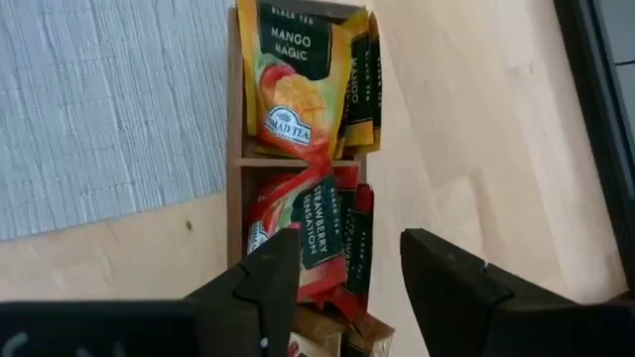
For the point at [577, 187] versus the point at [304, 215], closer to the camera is the point at [304, 215].
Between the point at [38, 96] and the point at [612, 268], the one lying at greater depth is the point at [612, 268].
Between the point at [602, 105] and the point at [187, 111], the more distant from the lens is the point at [602, 105].
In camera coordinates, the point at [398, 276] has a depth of 0.237m.
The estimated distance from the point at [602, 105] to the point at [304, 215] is 0.272m.
